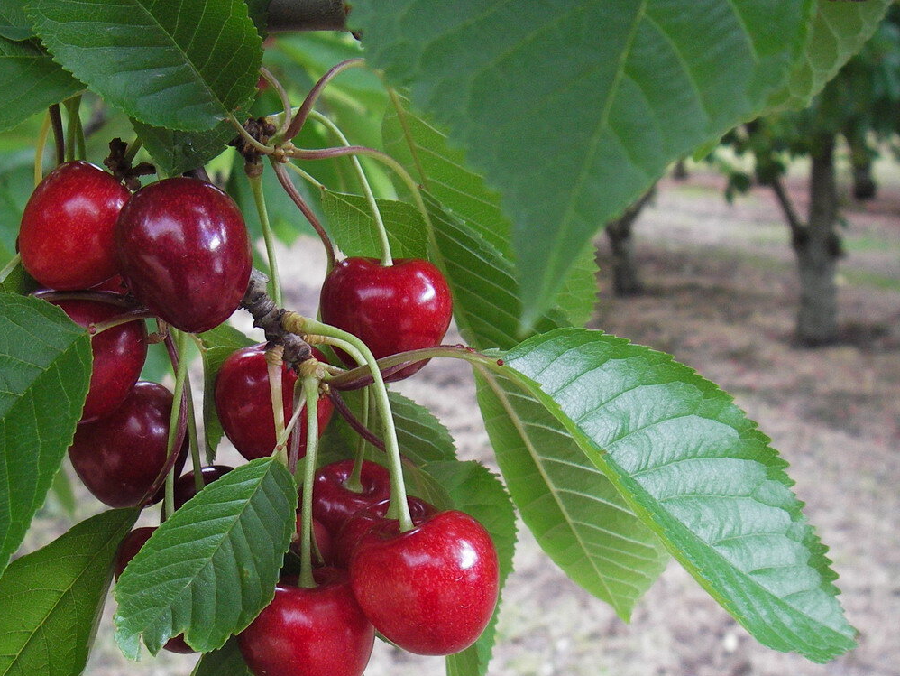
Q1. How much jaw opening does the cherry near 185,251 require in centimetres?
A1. 2.6 cm

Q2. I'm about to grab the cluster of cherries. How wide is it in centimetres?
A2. 7.3 cm

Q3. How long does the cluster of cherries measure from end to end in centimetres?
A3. 10.4 cm

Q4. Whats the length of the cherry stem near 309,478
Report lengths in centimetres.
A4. 3.7 cm

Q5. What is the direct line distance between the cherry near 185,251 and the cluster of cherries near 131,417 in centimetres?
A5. 4.3 cm

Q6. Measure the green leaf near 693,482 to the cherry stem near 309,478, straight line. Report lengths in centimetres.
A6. 6.7 cm

